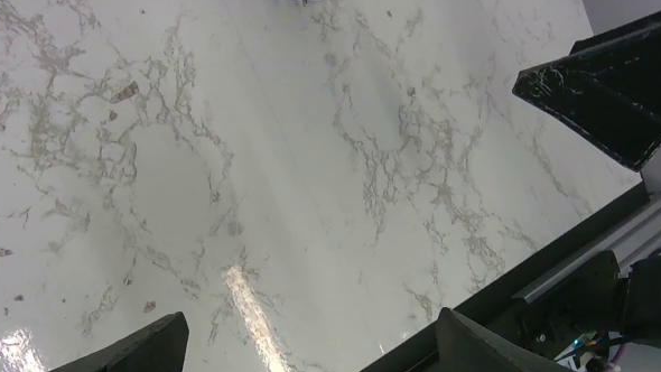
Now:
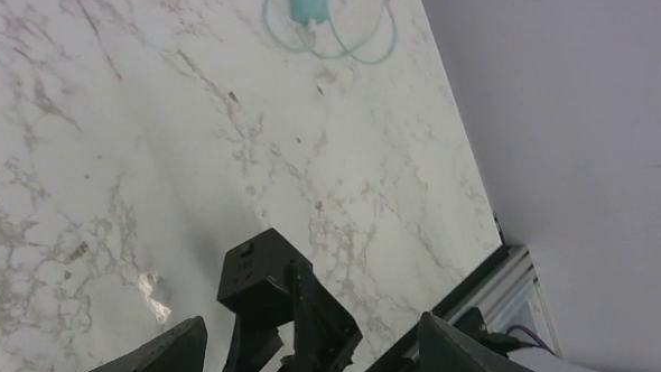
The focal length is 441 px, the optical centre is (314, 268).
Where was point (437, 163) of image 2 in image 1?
hidden
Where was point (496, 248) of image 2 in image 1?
[635, 184]
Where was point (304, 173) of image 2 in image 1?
[394, 51]
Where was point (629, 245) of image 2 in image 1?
out of view
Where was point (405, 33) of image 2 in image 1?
out of view
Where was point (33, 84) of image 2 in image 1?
out of view
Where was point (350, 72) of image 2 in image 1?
out of view
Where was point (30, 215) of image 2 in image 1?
[77, 42]
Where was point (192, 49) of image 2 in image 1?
out of view
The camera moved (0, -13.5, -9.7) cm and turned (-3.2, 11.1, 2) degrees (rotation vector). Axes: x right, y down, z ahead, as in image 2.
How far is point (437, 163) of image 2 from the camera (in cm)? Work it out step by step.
In image 1: hidden, so can't triangulate
Estimated depth ≈ 70.3 cm
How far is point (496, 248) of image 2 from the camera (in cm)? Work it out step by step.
In image 1: (635, 184)
Lens distortion: small
Corrected for the turn = (635, 184) rotated by (3.2, -11.1, -2) degrees = (519, 160)
Disparity in y = 160 - 248 = -88 px
Pixels from centre = 160 - 268 = -108 px
Depth = (focal length × move down - pixels from centre × move ahead) / disparity = (441 × (-13.5) - (-108) × (-9.7)) / (-88) = (-5953.5 - 1047.6) / (-88) = -7001.1 / (-88) = 79.6 cm
